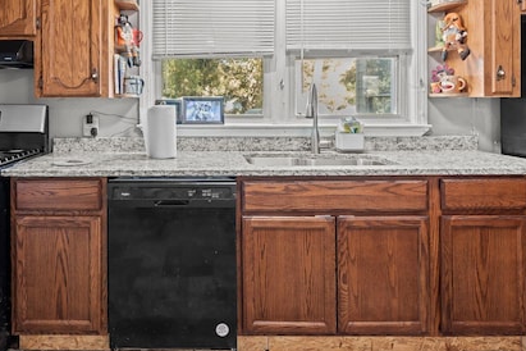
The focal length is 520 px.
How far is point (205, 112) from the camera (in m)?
3.211
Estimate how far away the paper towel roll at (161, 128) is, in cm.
283.6
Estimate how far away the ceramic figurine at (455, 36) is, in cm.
294.1
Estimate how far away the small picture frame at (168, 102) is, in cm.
317.4
